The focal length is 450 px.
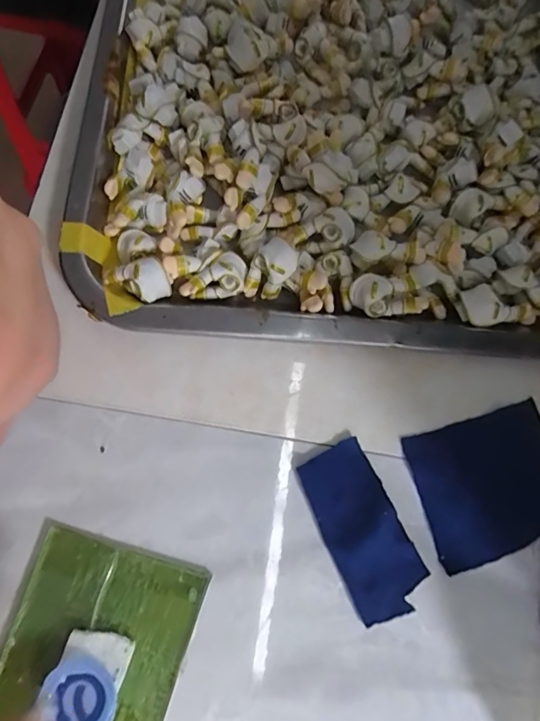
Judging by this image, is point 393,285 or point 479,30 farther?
point 479,30

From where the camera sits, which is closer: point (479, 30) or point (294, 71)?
point (294, 71)

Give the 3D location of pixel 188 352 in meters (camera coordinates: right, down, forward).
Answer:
(-0.038, -0.004, 0.199)

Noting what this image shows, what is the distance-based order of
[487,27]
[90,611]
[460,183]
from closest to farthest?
[90,611], [460,183], [487,27]

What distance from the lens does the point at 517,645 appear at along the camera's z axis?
0.632 feet

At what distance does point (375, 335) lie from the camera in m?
0.201

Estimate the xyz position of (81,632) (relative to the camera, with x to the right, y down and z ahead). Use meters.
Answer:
(-0.073, 0.105, 0.170)

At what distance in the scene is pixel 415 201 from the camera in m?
0.221

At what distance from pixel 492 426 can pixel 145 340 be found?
16.6 cm

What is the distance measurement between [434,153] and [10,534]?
10.46 inches

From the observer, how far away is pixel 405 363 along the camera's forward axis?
0.675 feet

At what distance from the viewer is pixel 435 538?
0.199 meters

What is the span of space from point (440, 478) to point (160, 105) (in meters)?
0.219

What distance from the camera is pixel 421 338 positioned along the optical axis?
0.666 ft

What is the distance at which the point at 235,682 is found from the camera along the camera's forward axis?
177mm

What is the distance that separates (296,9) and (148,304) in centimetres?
18.2

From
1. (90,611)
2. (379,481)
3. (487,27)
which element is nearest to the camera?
(90,611)

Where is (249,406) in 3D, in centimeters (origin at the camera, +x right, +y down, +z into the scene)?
(-1.0, 2.1, 20.3)

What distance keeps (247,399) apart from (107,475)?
70 millimetres

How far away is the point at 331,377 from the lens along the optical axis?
205 millimetres

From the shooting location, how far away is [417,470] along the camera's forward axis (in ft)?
0.679

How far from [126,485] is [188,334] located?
71 millimetres

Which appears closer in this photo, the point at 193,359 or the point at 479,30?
the point at 193,359
